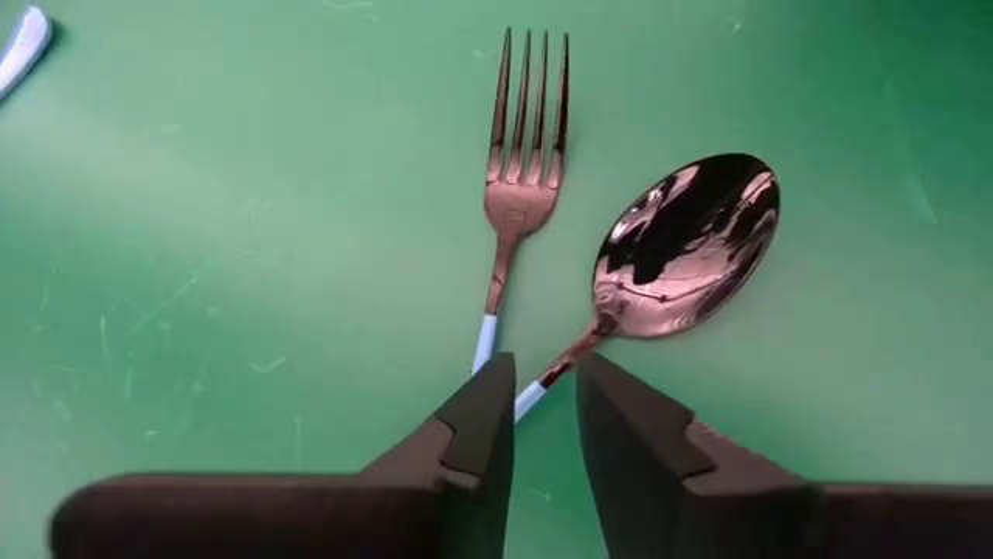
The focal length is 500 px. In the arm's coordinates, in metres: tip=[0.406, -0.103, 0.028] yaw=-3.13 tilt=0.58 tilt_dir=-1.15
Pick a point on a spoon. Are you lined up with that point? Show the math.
Spoon: at (688, 241)
Spot straight below the gripper: (565, 366)
Error right in the picture ≈ 0.032 m
Error up in the picture ≈ 0.031 m
Picture right, in the arm's axes = (cos(yaw), sin(yaw)) = (cos(-3.13), sin(-3.13)) = (-1.000, -0.012)
Picture up, in the arm's axes = (-sin(yaw), cos(yaw)) = (0.012, -1.000)
Move = error right × picture right + error up × picture up = 0.032 × (-1.000, -0.012) + 0.031 × (0.012, -1.000) = (-0.032, -0.031) m
New position = tip + move = (0.406, -0.103) + (-0.032, -0.031) = (0.374, -0.134) m
Distance to move = √((-0.032)² + (-0.031)²) = 0.045 m
Lined up (within 0.02 m)? 0.045 ≥ 0.02, so no
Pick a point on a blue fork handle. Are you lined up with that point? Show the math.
Blue fork handle: at (487, 331)
Spot straight below the gripper: (565, 366)
Error right in the picture ≈ -0.022 m
Error up in the picture ≈ 0.009 m
Picture right, in the arm's axes = (cos(yaw), sin(yaw)) = (cos(-3.13), sin(-3.13)) = (-1.000, -0.012)
Picture up, in the arm's axes = (-sin(yaw), cos(yaw)) = (0.012, -1.000)
Move = error right × picture right + error up × picture up = -0.022 × (-1.000, -0.012) + 0.009 × (0.012, -1.000) = (0.022, -0.009) m
New position = tip + move = (0.406, -0.103) + (0.022, -0.009) = (0.428, -0.112) m
Distance to move = √(0.022² + (-0.009)²) = 0.024 m
Lined up (within 0.02 m)? 0.024 ≥ 0.02, so no
